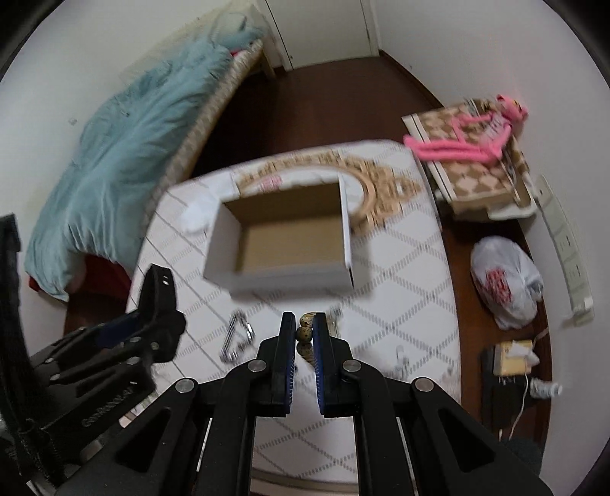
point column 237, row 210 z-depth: 13.4 in
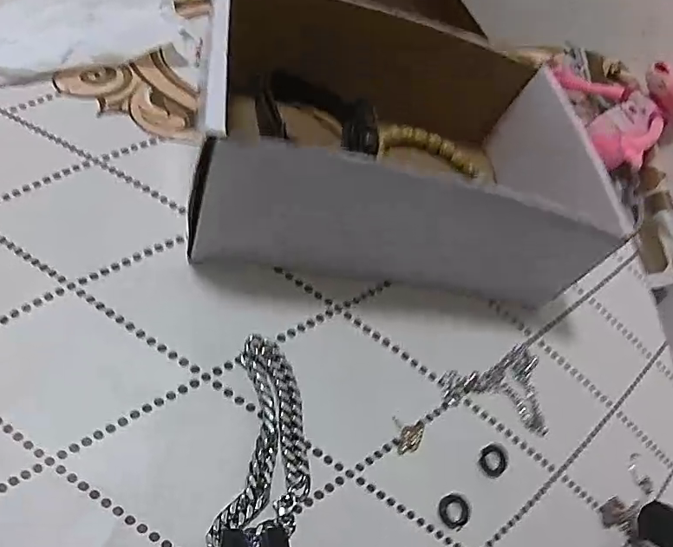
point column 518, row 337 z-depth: 9.9 in
